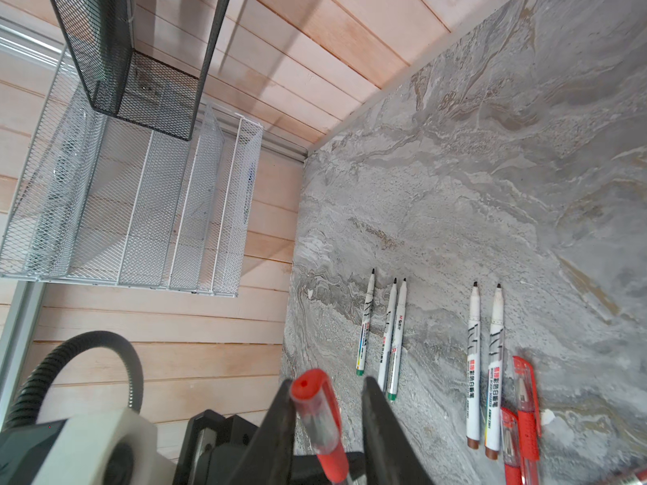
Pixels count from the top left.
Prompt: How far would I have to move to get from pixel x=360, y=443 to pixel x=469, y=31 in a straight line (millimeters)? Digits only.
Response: 417

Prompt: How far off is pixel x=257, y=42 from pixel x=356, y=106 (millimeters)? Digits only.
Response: 203

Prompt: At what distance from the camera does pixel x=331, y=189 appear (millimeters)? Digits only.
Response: 551

